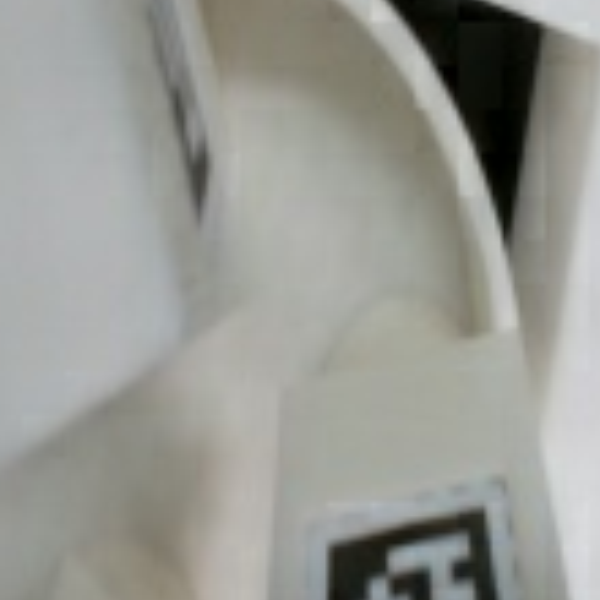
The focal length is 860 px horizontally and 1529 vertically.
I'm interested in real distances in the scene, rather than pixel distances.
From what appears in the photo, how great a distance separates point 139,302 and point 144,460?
97 mm

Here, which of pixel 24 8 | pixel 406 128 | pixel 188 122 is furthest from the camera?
pixel 406 128

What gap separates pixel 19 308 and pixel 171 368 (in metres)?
0.093

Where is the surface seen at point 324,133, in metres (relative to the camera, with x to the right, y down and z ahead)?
(0.004, -0.016, 0.148)

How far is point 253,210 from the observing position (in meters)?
0.151

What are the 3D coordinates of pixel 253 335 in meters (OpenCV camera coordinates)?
(-0.008, 0.004, 0.155)

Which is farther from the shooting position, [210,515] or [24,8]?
[210,515]

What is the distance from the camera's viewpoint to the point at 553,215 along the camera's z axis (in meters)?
0.142

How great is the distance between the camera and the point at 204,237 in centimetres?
8.2

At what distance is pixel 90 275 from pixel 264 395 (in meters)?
0.095

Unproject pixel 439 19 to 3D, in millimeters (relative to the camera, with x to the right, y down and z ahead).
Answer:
(25, -29, 157)

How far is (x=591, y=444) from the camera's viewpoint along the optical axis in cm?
13.8

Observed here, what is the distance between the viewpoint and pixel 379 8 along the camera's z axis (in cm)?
12.5

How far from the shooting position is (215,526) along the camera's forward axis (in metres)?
0.160

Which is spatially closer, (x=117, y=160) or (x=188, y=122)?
(x=117, y=160)

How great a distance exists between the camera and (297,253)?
0.152 meters

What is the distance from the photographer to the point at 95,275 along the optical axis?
0.203ft

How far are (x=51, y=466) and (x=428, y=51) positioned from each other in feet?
0.259

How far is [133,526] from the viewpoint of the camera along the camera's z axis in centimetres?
15.8

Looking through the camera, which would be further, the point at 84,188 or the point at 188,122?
the point at 188,122

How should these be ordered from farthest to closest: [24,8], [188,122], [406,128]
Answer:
[406,128], [188,122], [24,8]

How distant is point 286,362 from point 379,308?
0.018 m
